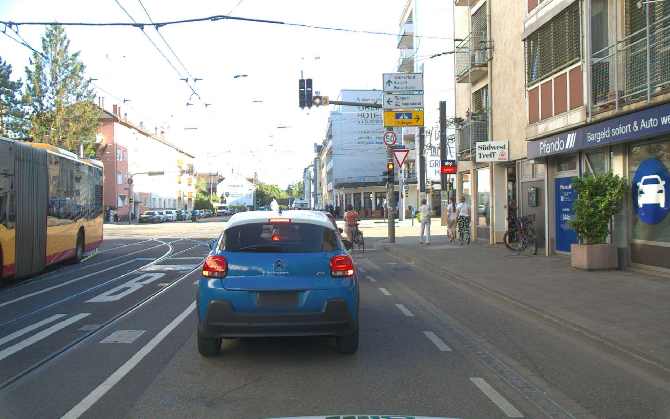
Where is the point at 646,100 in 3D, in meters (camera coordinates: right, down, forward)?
(5.35, -1.76, 9.85)

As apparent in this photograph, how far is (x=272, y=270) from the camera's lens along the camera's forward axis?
5541 millimetres

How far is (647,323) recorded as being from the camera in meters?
6.66

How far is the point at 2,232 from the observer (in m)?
10.5

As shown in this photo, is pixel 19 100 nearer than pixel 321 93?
No

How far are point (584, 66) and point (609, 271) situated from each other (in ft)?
13.4

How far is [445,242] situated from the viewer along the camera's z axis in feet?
67.1

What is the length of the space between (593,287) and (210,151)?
3488 cm

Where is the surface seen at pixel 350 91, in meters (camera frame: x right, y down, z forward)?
(1.37, -14.34, 74.04)

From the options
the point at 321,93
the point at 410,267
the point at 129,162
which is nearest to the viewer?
the point at 410,267

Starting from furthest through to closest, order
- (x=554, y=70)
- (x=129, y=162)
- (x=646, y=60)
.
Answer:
1. (x=129, y=162)
2. (x=554, y=70)
3. (x=646, y=60)

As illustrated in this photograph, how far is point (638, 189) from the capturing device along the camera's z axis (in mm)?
11229

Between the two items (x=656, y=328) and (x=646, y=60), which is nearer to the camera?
(x=656, y=328)

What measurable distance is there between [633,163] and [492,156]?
6467 mm

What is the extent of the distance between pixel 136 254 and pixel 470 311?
1360 centimetres

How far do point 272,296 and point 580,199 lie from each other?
8349 millimetres

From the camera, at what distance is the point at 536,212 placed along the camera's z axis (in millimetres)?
15455

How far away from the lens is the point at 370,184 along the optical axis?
6695 cm

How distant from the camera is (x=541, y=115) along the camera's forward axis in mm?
14005

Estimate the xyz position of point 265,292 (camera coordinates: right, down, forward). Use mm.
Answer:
(-730, 806, 5491)

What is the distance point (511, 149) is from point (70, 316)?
1353cm

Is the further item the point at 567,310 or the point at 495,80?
the point at 495,80

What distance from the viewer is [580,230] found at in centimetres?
1175
